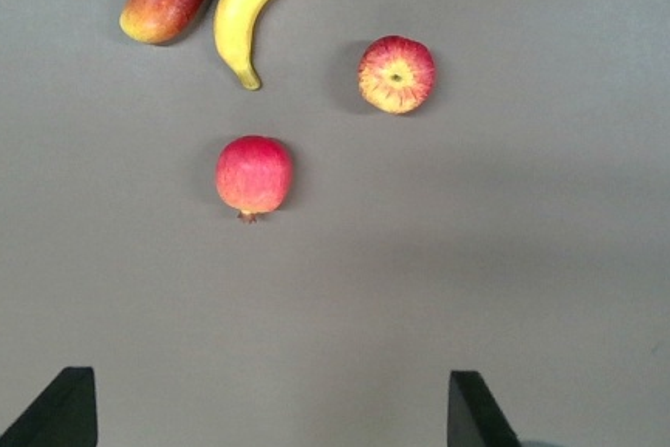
Input: how far to strafe and how far to raise or lower to aim at the apple
Output: Right by 9.1 centimeters, up by 11.9 centimeters.
Input: how far do the fingers have to go forward to get to the apple
Output: ~40.8 centimeters.
